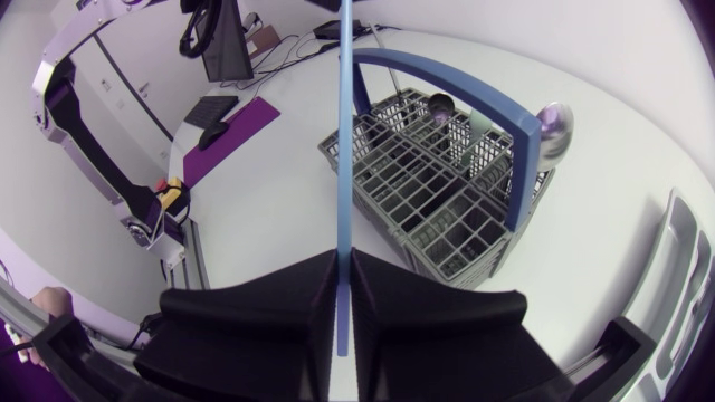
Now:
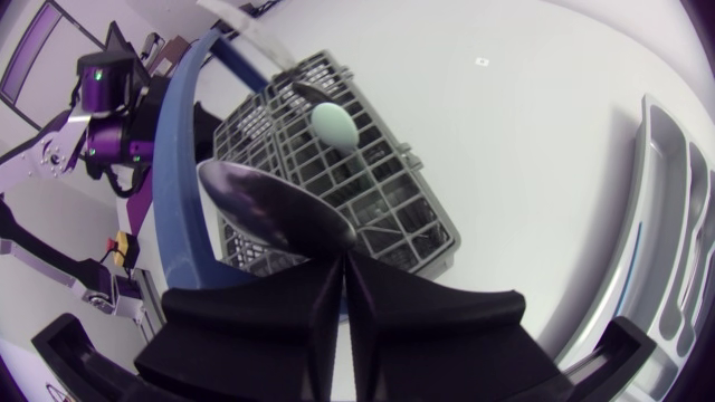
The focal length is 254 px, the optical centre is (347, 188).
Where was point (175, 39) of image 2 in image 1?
[267, 28]
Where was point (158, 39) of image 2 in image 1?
[257, 20]
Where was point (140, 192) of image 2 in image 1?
[206, 150]
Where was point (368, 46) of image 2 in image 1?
hidden
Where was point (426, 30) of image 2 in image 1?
[521, 100]
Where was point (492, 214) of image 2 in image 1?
[548, 253]
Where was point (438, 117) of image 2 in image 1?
hidden
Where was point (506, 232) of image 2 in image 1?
[556, 268]
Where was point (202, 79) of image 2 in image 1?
[300, 74]
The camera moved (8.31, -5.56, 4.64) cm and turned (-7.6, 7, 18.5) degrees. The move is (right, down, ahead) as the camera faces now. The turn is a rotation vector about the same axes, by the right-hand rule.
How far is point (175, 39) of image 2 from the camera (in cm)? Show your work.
In image 1: (267, 28)
Lens distortion: too large to triangulate
Depth by eye ≈ 149.7 cm
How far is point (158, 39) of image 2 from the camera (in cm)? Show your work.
In image 1: (257, 20)
Lens distortion: too large to triangulate
Depth by eye ≈ 88.1 cm
